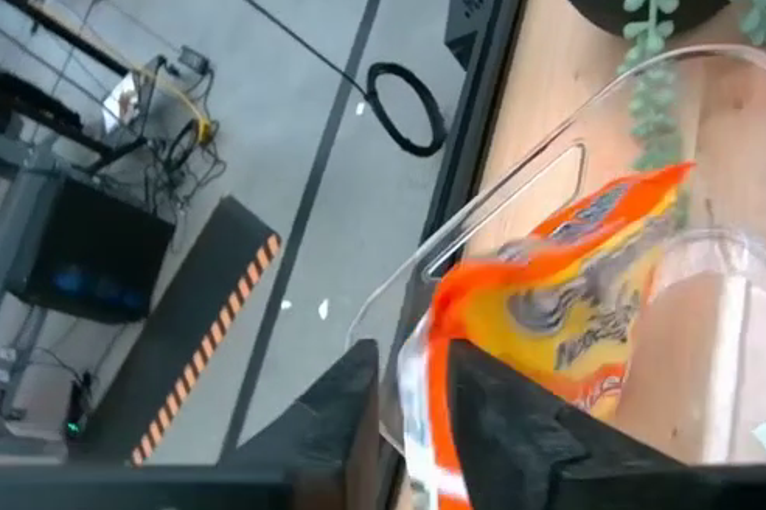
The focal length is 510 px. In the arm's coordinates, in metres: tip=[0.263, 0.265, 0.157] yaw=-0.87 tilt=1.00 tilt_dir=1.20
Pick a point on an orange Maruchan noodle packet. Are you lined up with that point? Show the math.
Orange Maruchan noodle packet: at (577, 293)
Going straight down, the gripper lands at: (610, 457)
Gap right in the picture ≈ 0.030 m, ignoring height (the point only appears left of the landing spot because of the viewpoint)
Gap up in the picture ≈ 0.022 m
Picture right, in the arm's axes = (cos(yaw), sin(yaw)) = (cos(-0.87), sin(-0.87)) = (0.645, -0.764)
Picture up, in the arm's axes = (-sin(yaw), cos(yaw)) = (0.764, 0.645)
Move = gap right × picture right + gap up × picture up = 0.030 × (0.645, -0.764) + 0.022 × (0.764, 0.645) = (0.036, -0.009) m
Goal = tip + move = (0.263, 0.265) + (0.036, -0.009) = (0.299, 0.256) m
Length of the move = √(0.036² + (-0.009)²) = 0.037 m
Lined up (within 0.02 m)? 0.037 ≥ 0.02, so no
